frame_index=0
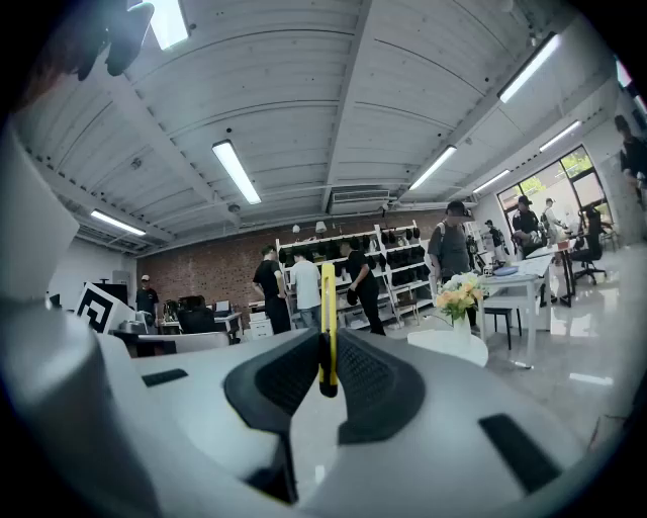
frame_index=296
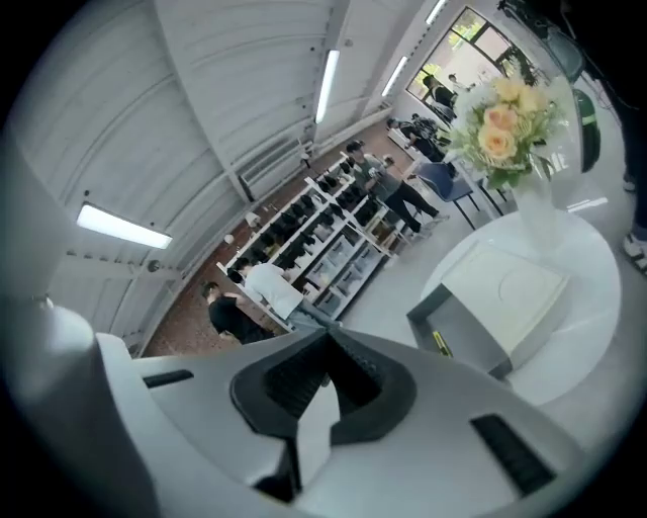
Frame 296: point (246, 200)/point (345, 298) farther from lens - point (246, 200)
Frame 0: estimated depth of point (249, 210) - 3.17 metres
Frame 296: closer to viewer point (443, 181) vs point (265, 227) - point (443, 181)
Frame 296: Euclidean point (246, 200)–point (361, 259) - 2.49 metres
